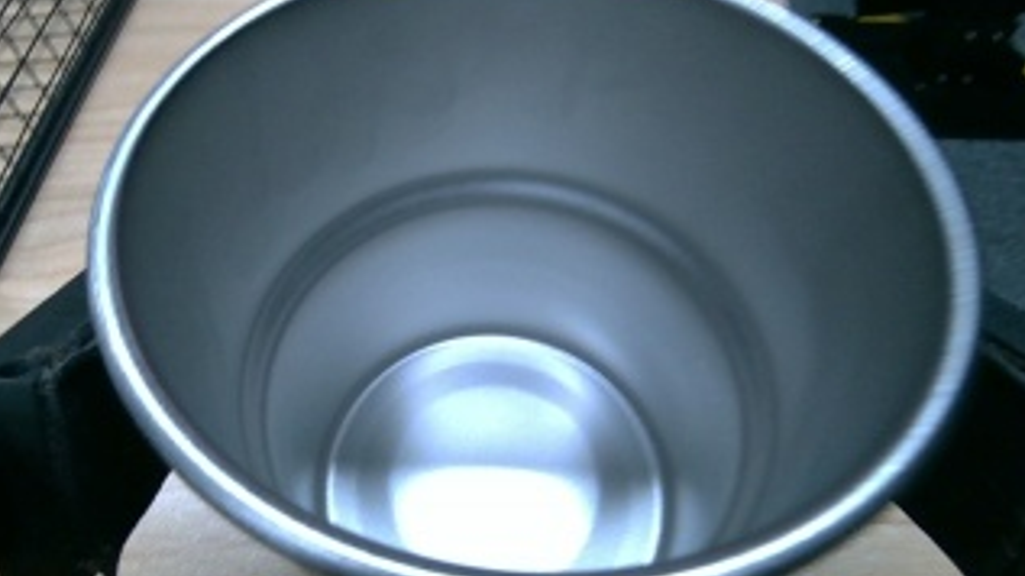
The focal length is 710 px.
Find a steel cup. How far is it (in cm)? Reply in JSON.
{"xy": [522, 292], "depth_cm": 11.6}
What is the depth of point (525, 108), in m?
0.099
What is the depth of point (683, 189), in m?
0.096
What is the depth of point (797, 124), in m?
0.079
